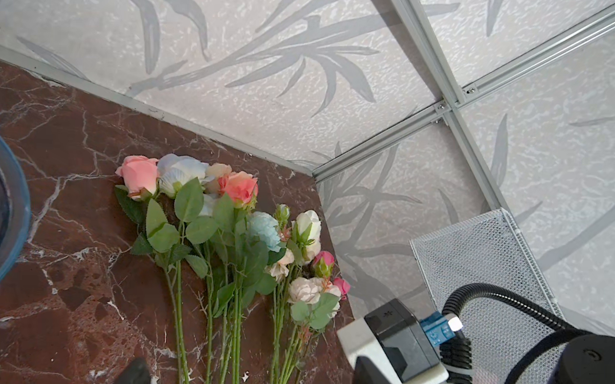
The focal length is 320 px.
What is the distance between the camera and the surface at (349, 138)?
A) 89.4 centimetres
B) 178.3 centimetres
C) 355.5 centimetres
A)
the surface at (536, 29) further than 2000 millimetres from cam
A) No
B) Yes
A)
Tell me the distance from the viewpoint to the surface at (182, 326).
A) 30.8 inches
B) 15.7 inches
B)
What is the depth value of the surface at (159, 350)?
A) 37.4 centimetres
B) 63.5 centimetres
A)
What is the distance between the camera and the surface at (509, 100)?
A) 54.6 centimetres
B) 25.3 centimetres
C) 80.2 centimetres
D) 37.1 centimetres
C)
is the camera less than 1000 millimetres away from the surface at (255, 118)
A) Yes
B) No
A)
